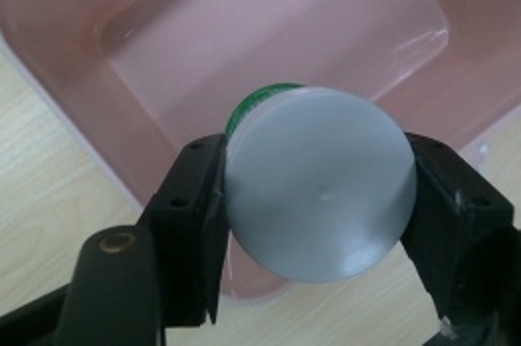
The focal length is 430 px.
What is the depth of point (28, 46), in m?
0.157
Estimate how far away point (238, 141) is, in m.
0.086
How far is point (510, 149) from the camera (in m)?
0.325
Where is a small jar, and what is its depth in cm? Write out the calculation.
Location: (317, 186)
Endpoints: (320, 87), (320, 281)
Size in the image = 281 - 87 = 194 px
Physical size ~ 4.0 cm
Distance from the camera = focal length * physical size / size in the image = 430 * 4.0 / 194 = 8.9 cm
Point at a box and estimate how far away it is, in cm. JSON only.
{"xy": [52, 42], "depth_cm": 18.7}
